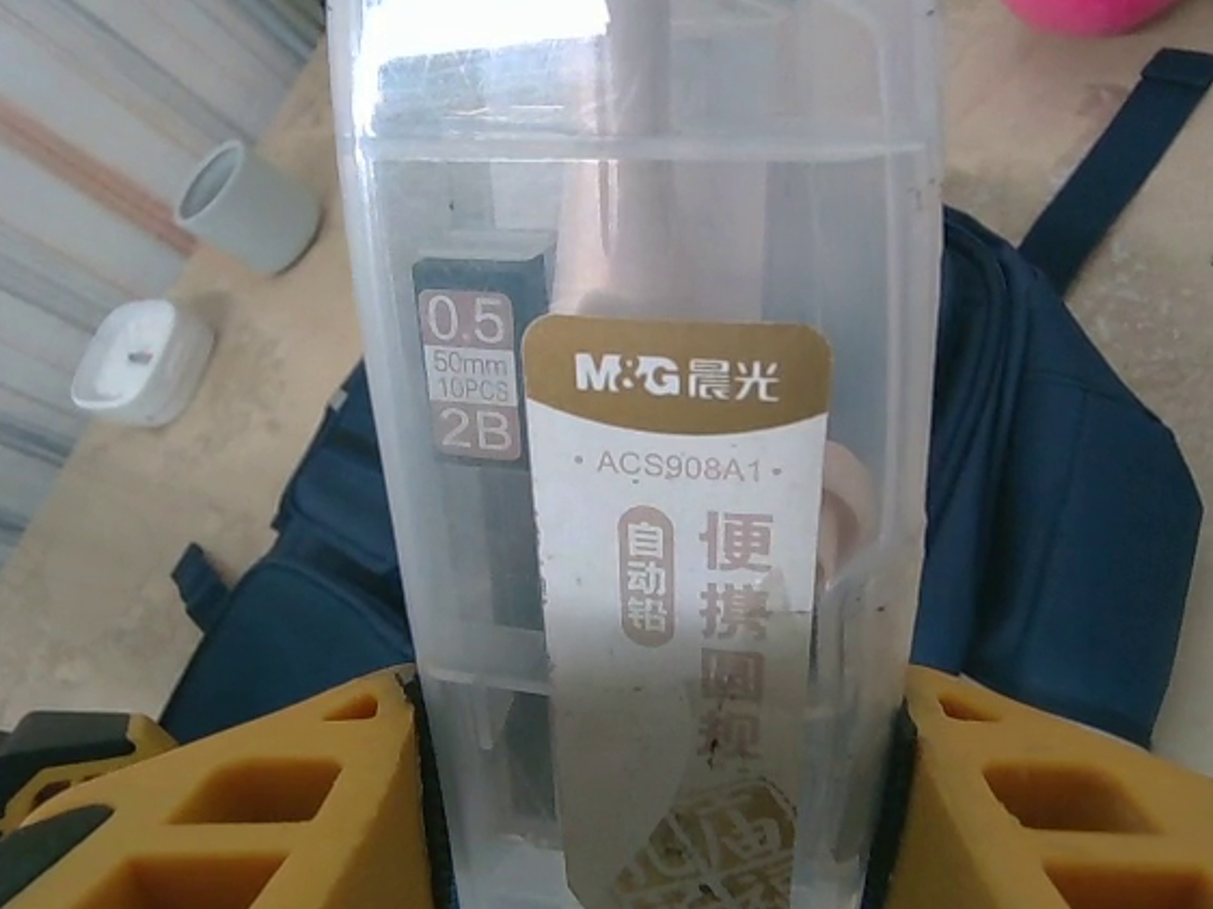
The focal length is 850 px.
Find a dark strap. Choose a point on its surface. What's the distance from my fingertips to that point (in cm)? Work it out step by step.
Where the fingertips would meet: pixel (675, 728), depth ≈ 9.4 cm
Dark strap: pixel (1067, 232), depth ≈ 31.5 cm
Ahead = object depth - fingertip depth = 31.5 - 9.4 = 22.1 cm
Right of the fingertips ≈ 15.0 cm
Down from the fingertips ≈ -10.2 cm
Straight-line distance = √(ahead² + right² + down²) = √(22.1² + 15.0² + (-10.2)²) = 28.6 cm
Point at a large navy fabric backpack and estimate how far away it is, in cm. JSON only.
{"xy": [1062, 502], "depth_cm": 22.3}
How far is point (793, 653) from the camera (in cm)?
7.2
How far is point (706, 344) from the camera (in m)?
0.07
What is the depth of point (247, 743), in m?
0.07
